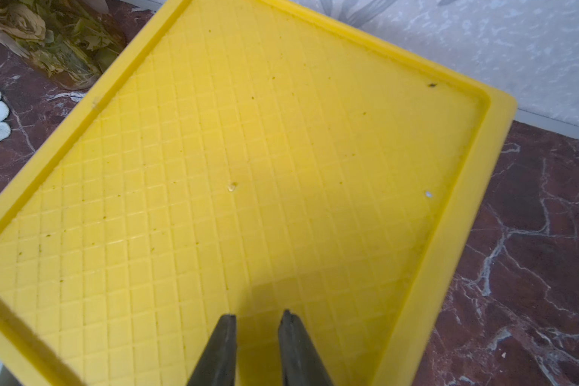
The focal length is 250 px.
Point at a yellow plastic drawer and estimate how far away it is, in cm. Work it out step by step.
Pixel: (264, 171)
Edges: (39, 149), (436, 316)
Apparent size = sqrt((436 - 39)^2 + (316 - 149)^2) = 431 px
Real size ≈ 18.8 cm
Depth = focal length * real size / apparent size = 250 * 18.8 / 431 = 10.9 cm
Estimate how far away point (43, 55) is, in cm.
35.3
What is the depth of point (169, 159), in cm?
12.4
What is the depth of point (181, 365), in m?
0.097
